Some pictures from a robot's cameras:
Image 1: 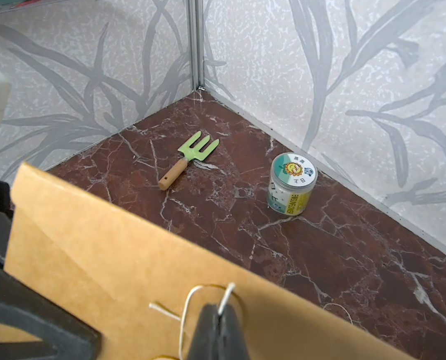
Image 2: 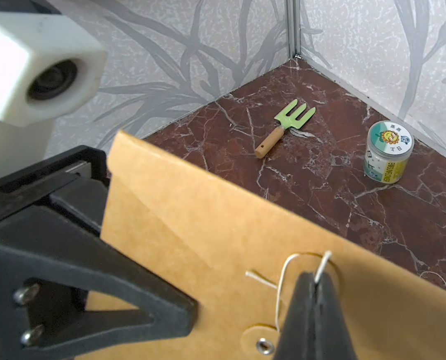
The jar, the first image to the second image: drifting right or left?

Right

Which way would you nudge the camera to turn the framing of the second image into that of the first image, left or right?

Right

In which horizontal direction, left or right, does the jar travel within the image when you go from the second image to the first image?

Left

